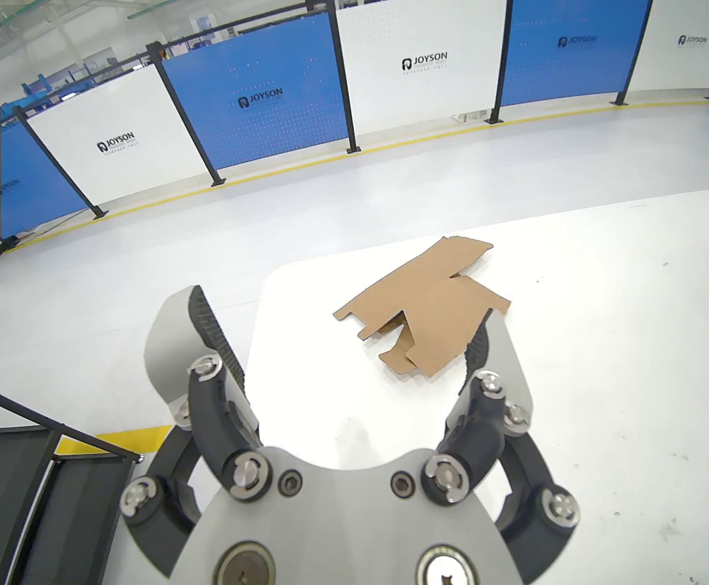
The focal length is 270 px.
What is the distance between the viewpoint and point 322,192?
7.254 ft

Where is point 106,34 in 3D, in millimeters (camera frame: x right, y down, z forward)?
(-2399, -2667, 2292)

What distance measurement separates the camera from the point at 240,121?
226.4 cm

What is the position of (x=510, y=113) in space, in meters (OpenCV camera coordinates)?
(1.590, -1.795, 2.427)

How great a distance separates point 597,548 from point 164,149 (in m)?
3.271

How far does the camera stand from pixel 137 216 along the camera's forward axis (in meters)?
2.425

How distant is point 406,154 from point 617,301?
99.86 inches

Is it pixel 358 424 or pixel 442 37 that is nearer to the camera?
pixel 358 424

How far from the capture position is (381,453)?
0.250m

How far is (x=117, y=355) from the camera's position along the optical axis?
4.125 feet

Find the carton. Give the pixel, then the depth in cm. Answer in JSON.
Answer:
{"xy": [427, 309], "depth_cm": 35.8}

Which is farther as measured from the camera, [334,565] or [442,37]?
[442,37]

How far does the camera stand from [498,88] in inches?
88.43

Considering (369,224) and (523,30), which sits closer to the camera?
(369,224)

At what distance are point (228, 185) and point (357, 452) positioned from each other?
2.975 metres

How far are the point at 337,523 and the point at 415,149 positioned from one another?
292.6 cm

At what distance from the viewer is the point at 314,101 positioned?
2.195 metres

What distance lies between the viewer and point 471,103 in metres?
2.289
